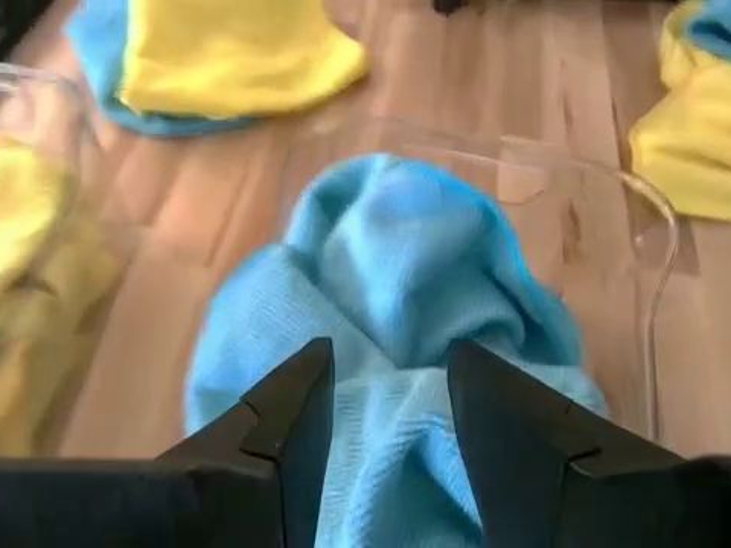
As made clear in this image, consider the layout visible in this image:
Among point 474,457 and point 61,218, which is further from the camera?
point 61,218

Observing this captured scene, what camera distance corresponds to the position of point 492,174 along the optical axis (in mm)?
358

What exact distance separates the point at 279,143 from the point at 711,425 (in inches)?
12.80

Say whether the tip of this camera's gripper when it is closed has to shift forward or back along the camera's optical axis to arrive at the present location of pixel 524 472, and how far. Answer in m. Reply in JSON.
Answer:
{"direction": "back", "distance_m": 0.039}

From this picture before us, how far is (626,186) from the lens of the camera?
356 millimetres

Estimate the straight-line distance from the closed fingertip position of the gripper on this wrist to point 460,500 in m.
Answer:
0.046

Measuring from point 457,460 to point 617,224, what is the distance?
273 millimetres

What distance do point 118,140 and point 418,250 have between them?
0.290m

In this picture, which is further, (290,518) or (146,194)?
(146,194)

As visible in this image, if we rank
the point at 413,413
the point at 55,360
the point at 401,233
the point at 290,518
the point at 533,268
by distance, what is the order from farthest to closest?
the point at 533,268, the point at 55,360, the point at 401,233, the point at 413,413, the point at 290,518

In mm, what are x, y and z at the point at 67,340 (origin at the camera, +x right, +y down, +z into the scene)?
(-159, 35, 257)

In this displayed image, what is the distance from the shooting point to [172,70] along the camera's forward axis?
343mm

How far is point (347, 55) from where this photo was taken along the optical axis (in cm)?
40.2

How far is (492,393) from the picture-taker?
0.080 meters

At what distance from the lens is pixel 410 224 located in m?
0.181

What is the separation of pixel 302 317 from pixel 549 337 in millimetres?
96

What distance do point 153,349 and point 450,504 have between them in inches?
8.27

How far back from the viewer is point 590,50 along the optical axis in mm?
432

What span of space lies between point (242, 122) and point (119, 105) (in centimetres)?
9.2

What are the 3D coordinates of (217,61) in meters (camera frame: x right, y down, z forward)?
(-0.110, -0.157, 0.362)

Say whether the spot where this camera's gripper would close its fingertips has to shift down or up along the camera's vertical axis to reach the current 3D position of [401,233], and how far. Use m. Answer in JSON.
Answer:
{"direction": "up", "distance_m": 0.035}

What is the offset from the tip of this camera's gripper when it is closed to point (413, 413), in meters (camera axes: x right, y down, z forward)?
(0.006, 0.017, 0.021)

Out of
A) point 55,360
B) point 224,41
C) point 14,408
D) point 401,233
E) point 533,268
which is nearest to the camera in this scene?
point 401,233

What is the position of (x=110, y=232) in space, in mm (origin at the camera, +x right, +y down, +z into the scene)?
(-169, -28, 322)

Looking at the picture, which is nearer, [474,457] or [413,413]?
[474,457]

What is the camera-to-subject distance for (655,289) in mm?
314

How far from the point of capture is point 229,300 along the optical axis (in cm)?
18.4
